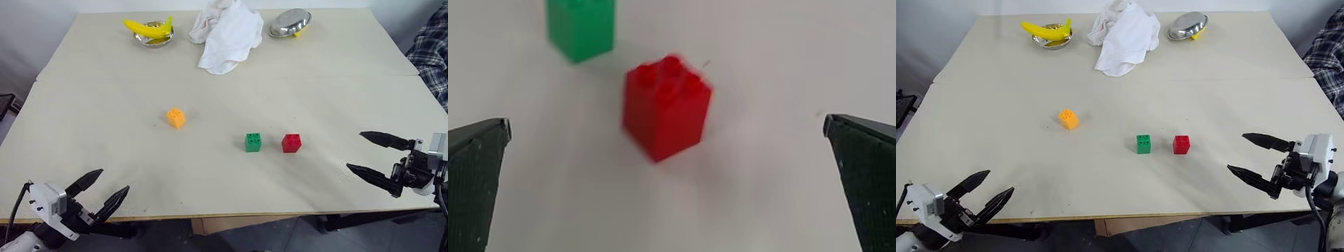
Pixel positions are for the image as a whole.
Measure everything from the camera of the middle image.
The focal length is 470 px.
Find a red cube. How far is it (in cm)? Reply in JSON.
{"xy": [668, 107], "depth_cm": 21.0}
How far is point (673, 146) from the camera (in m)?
0.229
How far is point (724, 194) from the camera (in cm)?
21.8
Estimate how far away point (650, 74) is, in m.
0.223
